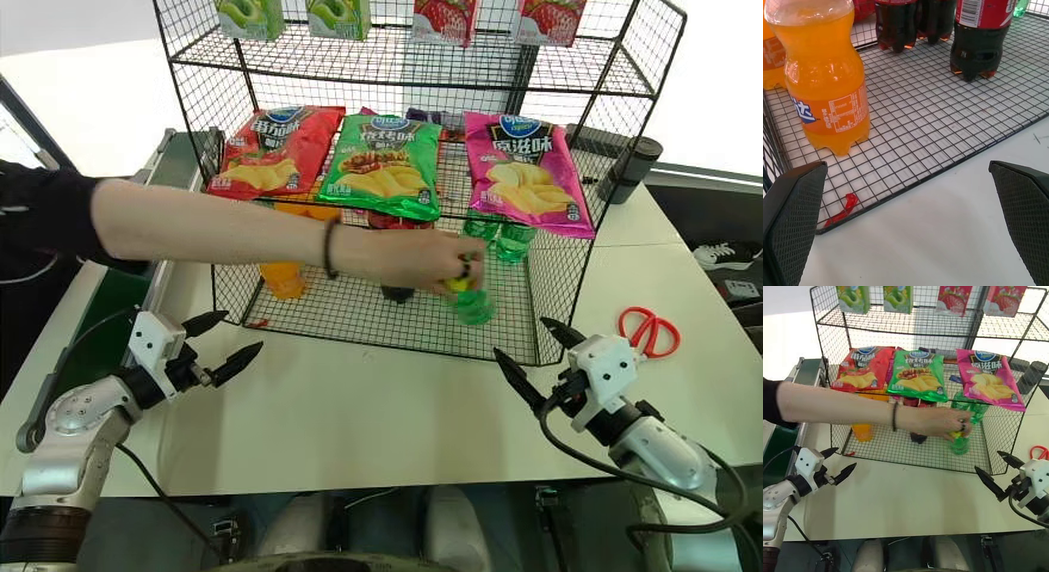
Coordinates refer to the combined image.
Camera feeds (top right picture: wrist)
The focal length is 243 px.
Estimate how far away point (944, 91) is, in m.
0.291
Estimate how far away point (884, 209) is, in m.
0.190
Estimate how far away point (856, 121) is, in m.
0.207
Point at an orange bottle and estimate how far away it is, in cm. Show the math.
Pixel: (822, 89)
Endpoints: (784, 80), (864, 66)
Apparent size = sqrt((864 - 784)^2 + (80 - 66)^2) = 81 px
True size ≈ 6.2 cm
Distance = focal length * true size / apparent size = 243 * 6.2 / 81 = 18.6 cm
